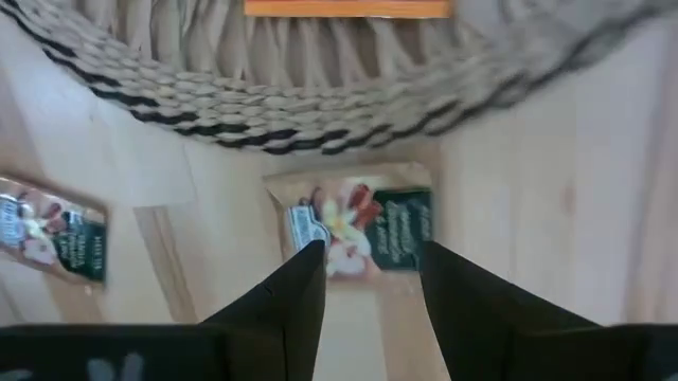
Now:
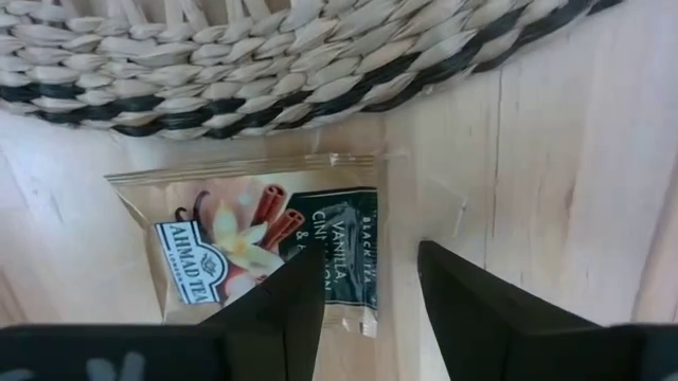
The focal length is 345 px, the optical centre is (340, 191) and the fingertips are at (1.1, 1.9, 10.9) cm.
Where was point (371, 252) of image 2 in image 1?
[429, 233]
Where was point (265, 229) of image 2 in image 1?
[355, 213]
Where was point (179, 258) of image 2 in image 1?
[299, 231]
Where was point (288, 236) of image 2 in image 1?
[370, 219]
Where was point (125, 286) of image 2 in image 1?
[261, 251]
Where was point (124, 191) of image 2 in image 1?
[271, 186]
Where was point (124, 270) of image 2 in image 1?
[262, 240]
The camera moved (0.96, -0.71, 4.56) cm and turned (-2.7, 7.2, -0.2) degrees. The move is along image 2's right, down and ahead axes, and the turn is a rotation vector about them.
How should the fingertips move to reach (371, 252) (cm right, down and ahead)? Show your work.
In image 1: (429, 233)
Lens distortion: small
Without the rotation = (429, 233) rotated by (2.7, -7.2, 0.2) degrees = (384, 216)
Shift in y = 216 - 252 = -36 px
Pixels from centre = 216 - 191 = 25 px
Depth = (focal length * move down - pixels from centre * move ahead) / shift = (345 * (-0.71) - 25 * 4.56) / (-36) = (-244.95 - 114) / (-36) = -358.95 / (-36) = 10.0 cm
Right of the camera = (x - centre x) * depth / focal length = (371 - 340) * 10.0 / 345 = 0.9 cm
Down from the camera = (y - centre y) * depth / focal length = (252 - 191) * 10.0 / 345 = 1.8 cm
Offset = (right, down, depth) - fingertips = (0.9, 1.8, 10.0) - (1.1, 1.9, 10.9) = (-0.2, -0.1, -0.9) cm
Between the fingers? yes
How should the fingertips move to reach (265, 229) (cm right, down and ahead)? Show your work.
In image 1: (355, 213)
Lens distortion: small
Without the rotation = (355, 213) rotated by (2.7, -7.2, 0.2) degrees = (312, 197)
Shift in x = 312 - 265 = 47 px
Pixels from centre = 312 - 340 = -28 px
Depth = (focal length * move right - pixels from centre * move ahead) / shift = (345 * 0.96 - (-28) * 4.56) / 47 = (331.2 - (-127.68)) / 47 = 458.88 / 47 = 9.8 cm
Right of the camera = (x - centre x) * depth / focal length = (265 - 340) * 9.8 / 345 = -2.1 cm
Down from the camera = (y - centre y) * depth / focal length = (229 - 191) * 9.8 / 345 = 1.1 cm
Offset = (right, down, depth) - fingertips = (-2.1, 1.1, 9.8) - (1.1, 1.9, 10.9) = (-3.2, -0.8, -1.1) cm
Between the fingers? maybe
